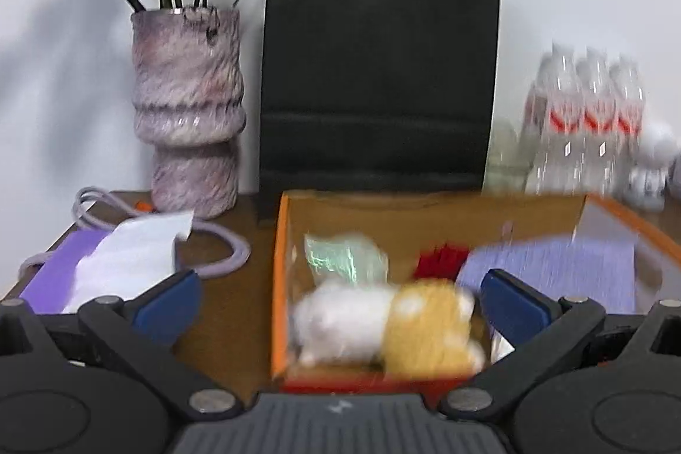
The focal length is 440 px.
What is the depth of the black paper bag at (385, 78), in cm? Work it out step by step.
True size ≈ 25.1 cm
Opposite edges: (261, 71), (494, 85)
Apparent size = √((494 − 261)² + (85 − 71)²) = 233 px
Depth = focal length × true size / apparent size = 440 × 25.1 / 233 = 47.4 cm
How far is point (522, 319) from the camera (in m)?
0.11
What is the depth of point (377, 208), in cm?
40.3
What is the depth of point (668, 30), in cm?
55.9
